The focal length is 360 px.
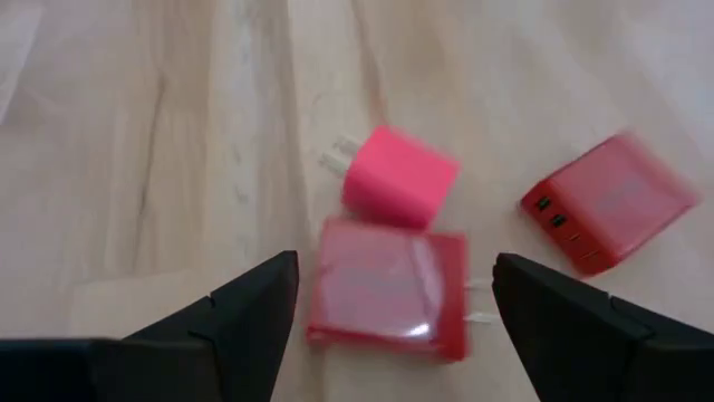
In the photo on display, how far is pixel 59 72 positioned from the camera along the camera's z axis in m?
0.171

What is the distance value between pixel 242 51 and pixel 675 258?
0.767 feet

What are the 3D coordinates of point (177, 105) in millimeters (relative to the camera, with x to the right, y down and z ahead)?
(-86, -47, 172)

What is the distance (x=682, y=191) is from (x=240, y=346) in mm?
178

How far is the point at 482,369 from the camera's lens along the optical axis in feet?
0.440

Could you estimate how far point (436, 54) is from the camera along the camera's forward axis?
0.683 feet

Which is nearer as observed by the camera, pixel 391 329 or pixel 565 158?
pixel 391 329

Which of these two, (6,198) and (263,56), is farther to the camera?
(263,56)

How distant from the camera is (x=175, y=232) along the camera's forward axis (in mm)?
145

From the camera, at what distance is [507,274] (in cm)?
9.6

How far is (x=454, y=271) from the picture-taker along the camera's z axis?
0.125 metres

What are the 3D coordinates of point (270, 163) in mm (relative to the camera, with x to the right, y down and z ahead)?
(-40, -18, 164)

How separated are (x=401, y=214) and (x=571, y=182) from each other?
0.074m

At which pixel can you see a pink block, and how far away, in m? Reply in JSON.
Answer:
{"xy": [401, 180], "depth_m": 0.133}

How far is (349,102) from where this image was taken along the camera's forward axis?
0.607 feet

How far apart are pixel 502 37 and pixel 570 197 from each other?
12.6 cm

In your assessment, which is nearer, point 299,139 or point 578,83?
point 299,139

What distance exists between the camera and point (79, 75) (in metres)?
0.172
